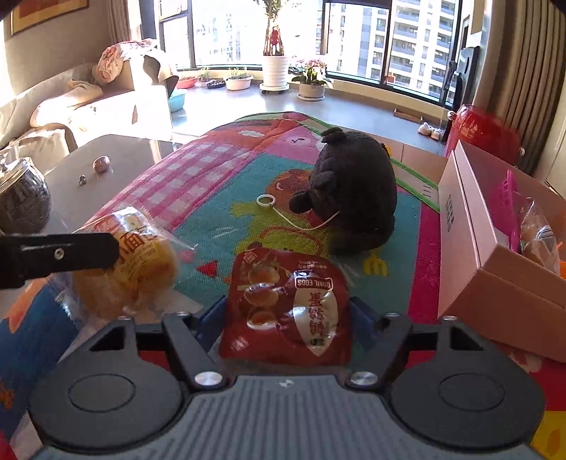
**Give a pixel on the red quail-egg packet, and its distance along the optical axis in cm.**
[286, 304], 13.7 centimeters

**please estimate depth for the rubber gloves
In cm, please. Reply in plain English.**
This photo doesn't show any rubber gloves.

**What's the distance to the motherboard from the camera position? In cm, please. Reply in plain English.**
I don't see any motherboard in this image.

